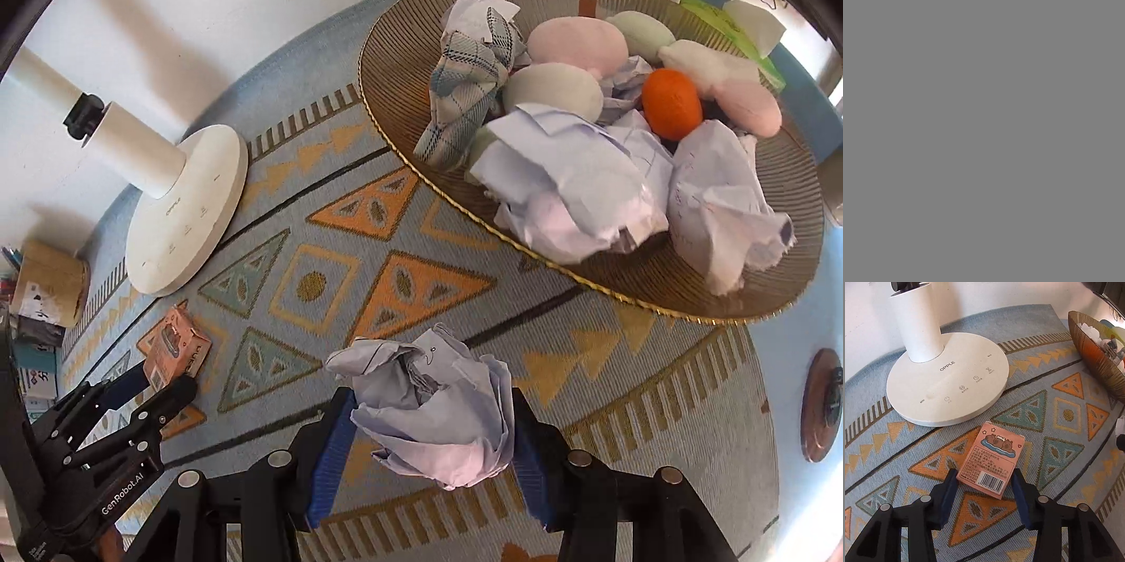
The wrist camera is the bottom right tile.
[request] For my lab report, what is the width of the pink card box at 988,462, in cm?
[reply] around 4.0 centimeters
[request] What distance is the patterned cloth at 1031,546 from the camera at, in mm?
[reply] around 104 millimeters
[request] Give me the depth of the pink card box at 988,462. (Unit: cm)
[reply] around 11.3 centimeters
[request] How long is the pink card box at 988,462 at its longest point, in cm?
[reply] around 5.6 centimeters
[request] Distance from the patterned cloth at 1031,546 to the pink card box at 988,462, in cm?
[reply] around 10.1 centimeters
